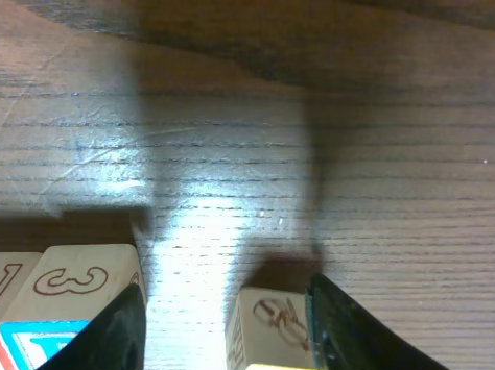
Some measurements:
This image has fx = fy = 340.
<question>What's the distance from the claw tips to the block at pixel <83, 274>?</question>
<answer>about 4.0 centimeters</answer>
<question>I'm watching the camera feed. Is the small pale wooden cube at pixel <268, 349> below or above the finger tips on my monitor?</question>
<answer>below</answer>
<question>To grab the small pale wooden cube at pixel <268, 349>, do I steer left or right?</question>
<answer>right</answer>
